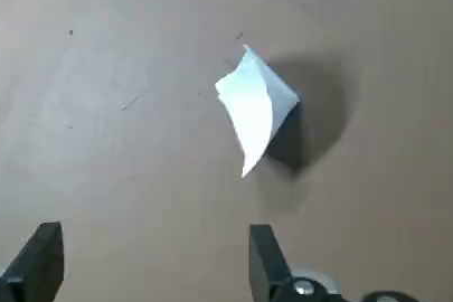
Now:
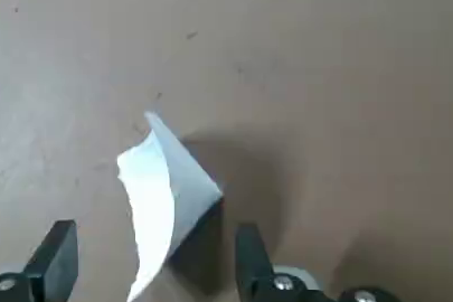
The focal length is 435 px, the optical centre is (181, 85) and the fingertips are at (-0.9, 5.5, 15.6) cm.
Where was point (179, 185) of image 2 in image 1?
[272, 92]
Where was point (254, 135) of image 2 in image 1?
[321, 54]
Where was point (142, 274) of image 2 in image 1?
[248, 159]
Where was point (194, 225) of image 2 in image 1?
[281, 123]
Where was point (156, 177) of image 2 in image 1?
[254, 92]
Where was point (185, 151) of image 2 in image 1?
[270, 70]
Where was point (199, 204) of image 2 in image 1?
[284, 107]
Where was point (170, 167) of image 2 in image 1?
[266, 82]
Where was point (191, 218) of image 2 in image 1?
[280, 118]
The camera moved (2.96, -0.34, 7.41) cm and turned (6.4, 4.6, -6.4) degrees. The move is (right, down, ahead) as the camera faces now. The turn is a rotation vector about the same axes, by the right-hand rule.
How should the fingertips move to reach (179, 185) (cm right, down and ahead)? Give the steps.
In image 1: (272, 92)
Lens distortion: small
Without the rotation = (272, 92) rotated by (-6.4, -4.6, 6.4) degrees = (233, 149)
Parallax in x = 233 - 179 = 54 px
Pixels from centre = 233 - 181 = 52 px
Depth = (focal length * move right - pixels from centre * move ahead) / parallax = (435 * 2.96 - 52 * 7.41) / 54 = (1287.6 - 385.32) / 54 = 902.28 / 54 = 16.7 cm
Right of the camera = (x - centre x) * depth / focal length = (179 - 181) * 16.7 / 435 = -0.1 cm
Down from the camera = (y - centre y) * depth / focal length = (185 - 85) * 16.7 / 435 = 3.8 cm
From the fingertips = (right, down, depth) - fingertips = (-0.1, 3.8, 16.7) - (-0.9, 5.5, 15.6) = (0.8, -1.7, 1.1) cm
Between the fingers? maybe
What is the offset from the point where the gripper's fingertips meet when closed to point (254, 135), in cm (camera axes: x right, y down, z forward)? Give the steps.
In image 1: (321, 54)
Lens distortion: small, but there's too little parallax to triangulate reliably
Depth ≈ 19.8 cm
Right of the camera = (x - centre x) * depth / focal length = (254 - 181) * 19.8 / 435 = 3.3 cm
Down from the camera = (y - centre y) * depth / focal length = (135 - 85) * 19.8 / 435 = 2.3 cm
From the fingertips = (right, down, depth) - fingertips = (3.3, 2.3, 19.8) - (-0.9, 5.5, 15.6) = (4.2, -3.2, 4.2) cm
Between the fingers? no
